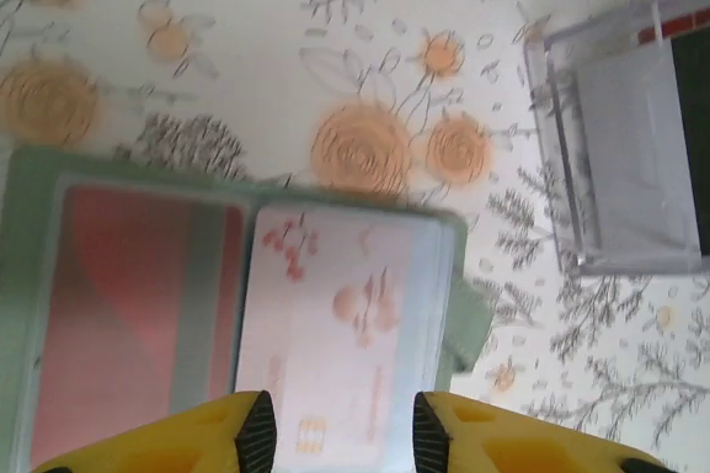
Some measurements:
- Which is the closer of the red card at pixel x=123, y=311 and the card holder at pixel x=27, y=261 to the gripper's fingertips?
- The red card
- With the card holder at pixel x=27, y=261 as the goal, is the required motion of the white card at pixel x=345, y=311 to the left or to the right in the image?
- Left
